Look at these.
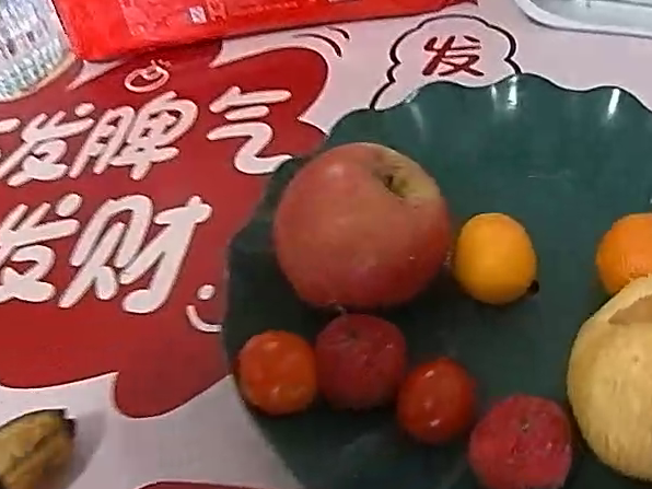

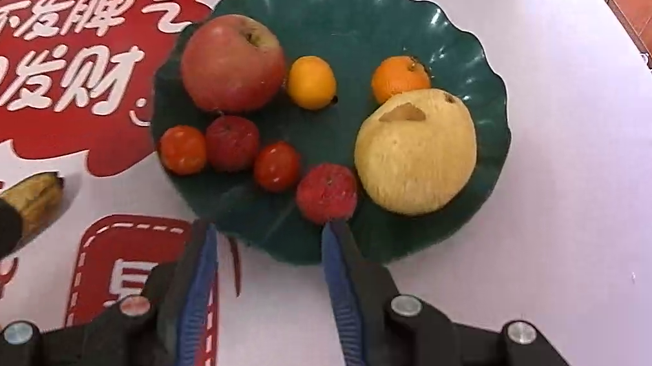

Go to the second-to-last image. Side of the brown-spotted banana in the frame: left.
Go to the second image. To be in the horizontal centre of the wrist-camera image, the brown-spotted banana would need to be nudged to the right.
